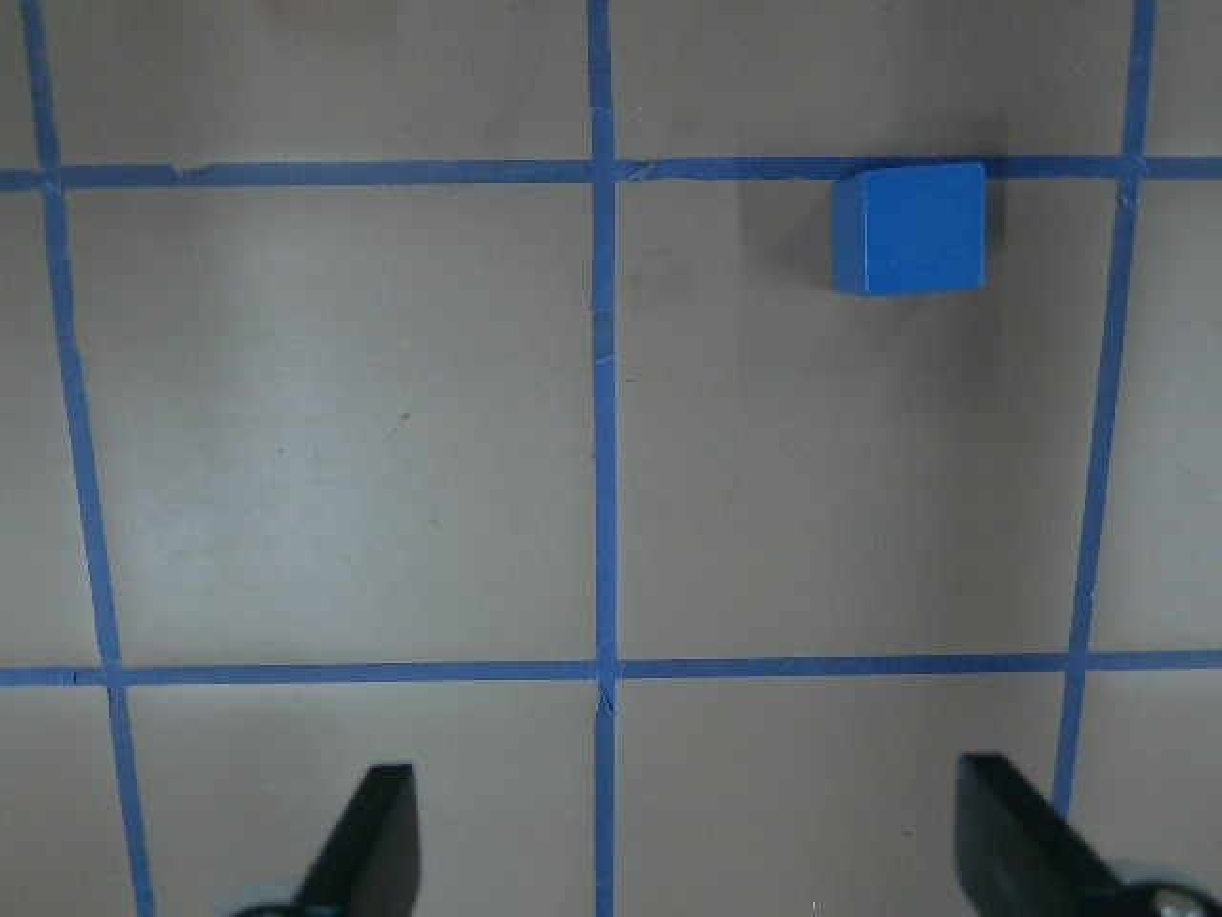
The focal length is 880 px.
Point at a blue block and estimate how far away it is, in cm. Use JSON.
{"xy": [909, 226], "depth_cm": 35.4}
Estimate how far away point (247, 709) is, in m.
0.446
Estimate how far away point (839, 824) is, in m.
0.465
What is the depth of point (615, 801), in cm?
46.0
